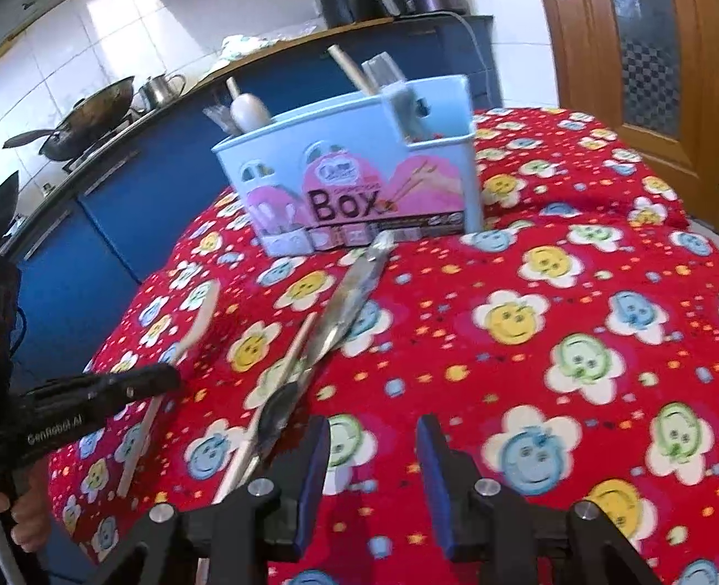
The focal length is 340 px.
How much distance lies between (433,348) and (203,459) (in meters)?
0.139

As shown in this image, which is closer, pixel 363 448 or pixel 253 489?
pixel 253 489

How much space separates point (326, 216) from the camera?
24.8cm

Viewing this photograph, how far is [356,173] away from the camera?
0.219 m

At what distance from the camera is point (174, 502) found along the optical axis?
5.49 inches

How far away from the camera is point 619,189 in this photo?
221 millimetres

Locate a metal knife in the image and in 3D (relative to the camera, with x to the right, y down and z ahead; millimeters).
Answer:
(354,297), at (-3, 3, 204)

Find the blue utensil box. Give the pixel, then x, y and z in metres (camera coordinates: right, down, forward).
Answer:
(359, 176), at (0.000, -0.079, 0.220)

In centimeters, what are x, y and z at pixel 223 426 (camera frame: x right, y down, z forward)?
(-7.9, 7.4, 17.2)

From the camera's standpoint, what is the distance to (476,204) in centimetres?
22.4

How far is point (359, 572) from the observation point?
9.7 centimetres

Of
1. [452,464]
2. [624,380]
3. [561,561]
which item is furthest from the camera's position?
[624,380]

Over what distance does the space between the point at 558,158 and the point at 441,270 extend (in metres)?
0.200

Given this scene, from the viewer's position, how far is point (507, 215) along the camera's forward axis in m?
0.261

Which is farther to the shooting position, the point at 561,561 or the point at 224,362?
the point at 224,362

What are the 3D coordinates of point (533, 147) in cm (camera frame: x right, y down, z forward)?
(18.2, -16.2, 30.7)

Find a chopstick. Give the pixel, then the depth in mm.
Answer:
(298,342), 193 mm

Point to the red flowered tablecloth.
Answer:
[591, 341]

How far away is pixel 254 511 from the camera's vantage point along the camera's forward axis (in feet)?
0.208

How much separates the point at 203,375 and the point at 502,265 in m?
0.208
